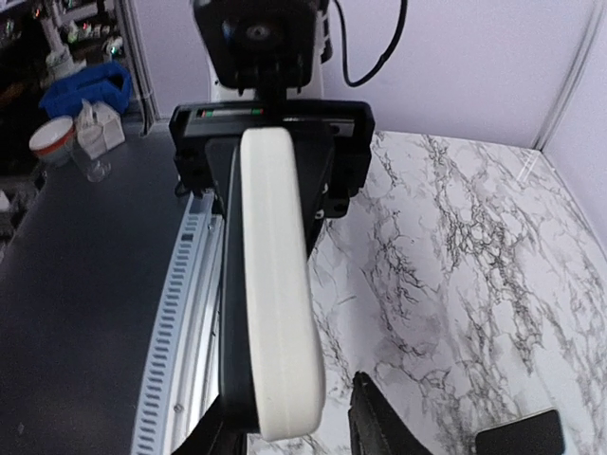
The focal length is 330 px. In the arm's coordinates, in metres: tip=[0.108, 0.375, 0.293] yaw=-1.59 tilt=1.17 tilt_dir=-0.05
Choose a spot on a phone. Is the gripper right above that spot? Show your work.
Phone: at (536, 435)
Going straight down, the gripper lands at: (299, 390)
Gap right in the image: about 0.319 m
Gap up in the image: about -0.047 m
Image right, in the arm's axes = (cos(yaw), sin(yaw)) = (cos(-1.59), sin(-1.59)) = (-0.019, -1.000)
Image up, in the arm's axes = (-sin(yaw), cos(yaw)) = (1.000, -0.019)
Move = gap right * image right + gap up * image up = 0.319 * (-0.019, -1.000) + (-0.047) * (1.000, -0.019) = (-0.053, -0.318) m
New position = tip + move = (0.108, 0.375) + (-0.053, -0.318) = (0.055, 0.057) m
Distance to move = sqrt((-0.053)^2 + (-0.318)^2) = 0.322 m
Lined up (within 0.02 m)? 0.322 >= 0.02, so no
